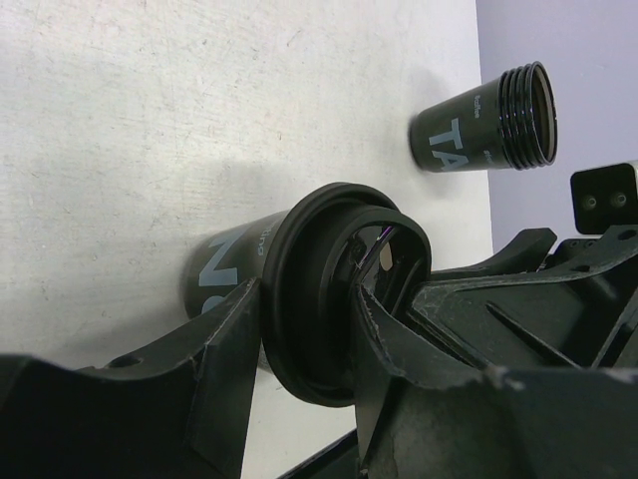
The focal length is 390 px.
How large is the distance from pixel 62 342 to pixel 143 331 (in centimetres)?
3.5

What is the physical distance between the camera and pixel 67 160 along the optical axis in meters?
0.170

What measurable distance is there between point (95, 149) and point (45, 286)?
0.213ft

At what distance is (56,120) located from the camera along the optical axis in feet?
0.550

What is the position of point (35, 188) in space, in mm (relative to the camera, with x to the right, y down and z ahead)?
(-117, -23, 161)

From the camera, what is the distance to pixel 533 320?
174 millimetres

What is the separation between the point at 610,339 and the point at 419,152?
25.5cm

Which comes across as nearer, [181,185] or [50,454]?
[50,454]

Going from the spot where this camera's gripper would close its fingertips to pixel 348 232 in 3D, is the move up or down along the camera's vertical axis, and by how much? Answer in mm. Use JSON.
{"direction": "up", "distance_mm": 21}

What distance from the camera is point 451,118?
0.354 meters

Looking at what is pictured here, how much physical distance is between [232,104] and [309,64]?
0.084 meters

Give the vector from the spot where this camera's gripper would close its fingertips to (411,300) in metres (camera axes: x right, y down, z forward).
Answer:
(0.045, 0.007, 0.015)

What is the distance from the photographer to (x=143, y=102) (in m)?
0.196

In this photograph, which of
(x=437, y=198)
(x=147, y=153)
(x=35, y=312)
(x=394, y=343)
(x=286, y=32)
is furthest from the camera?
(x=437, y=198)

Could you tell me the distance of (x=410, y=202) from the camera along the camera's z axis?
0.389m

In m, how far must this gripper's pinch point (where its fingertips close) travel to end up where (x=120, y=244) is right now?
0.097

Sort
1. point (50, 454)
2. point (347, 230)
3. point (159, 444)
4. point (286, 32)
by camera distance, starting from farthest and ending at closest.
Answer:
point (286, 32), point (347, 230), point (159, 444), point (50, 454)

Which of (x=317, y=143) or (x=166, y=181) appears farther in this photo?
(x=317, y=143)

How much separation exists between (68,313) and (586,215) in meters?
0.289

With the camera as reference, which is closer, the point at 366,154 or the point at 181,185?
the point at 181,185

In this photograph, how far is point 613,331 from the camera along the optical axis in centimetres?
17.1

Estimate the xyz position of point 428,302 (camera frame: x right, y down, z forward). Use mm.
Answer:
(47, 25, 164)

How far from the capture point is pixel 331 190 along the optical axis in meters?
0.152

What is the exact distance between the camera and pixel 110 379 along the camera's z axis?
0.042 meters

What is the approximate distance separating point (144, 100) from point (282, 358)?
14.8cm

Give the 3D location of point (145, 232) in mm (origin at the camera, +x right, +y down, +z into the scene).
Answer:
(-85, -6, 194)

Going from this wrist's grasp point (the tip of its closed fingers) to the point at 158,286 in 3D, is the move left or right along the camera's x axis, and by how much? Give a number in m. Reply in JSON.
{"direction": "left", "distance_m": 0.075}
